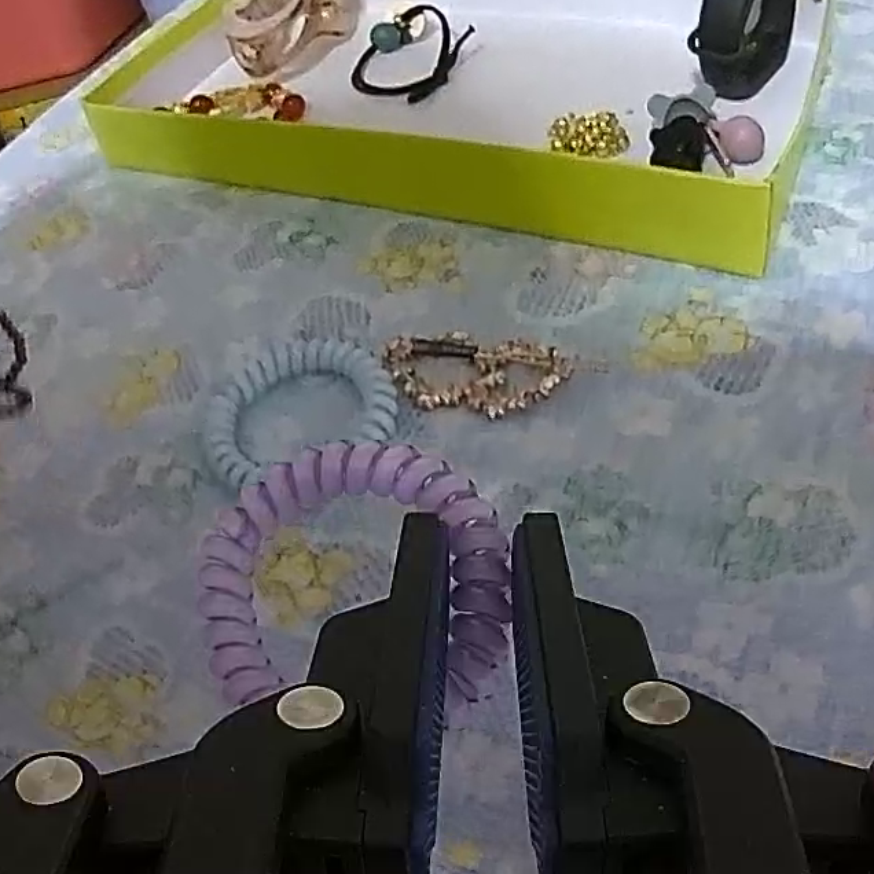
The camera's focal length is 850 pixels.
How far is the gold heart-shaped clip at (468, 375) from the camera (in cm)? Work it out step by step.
True size ≈ 4.7 cm
Edges: (387, 367), (560, 386)
Apparent size = sqrt((560 - 387)^2 + (386 - 367)^2) = 174 px
Depth = focal length * true size / apparent size = 850 * 4.7 / 174 = 23.0 cm
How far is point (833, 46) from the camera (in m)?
0.313
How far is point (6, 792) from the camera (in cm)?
6.1
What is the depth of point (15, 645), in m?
0.181
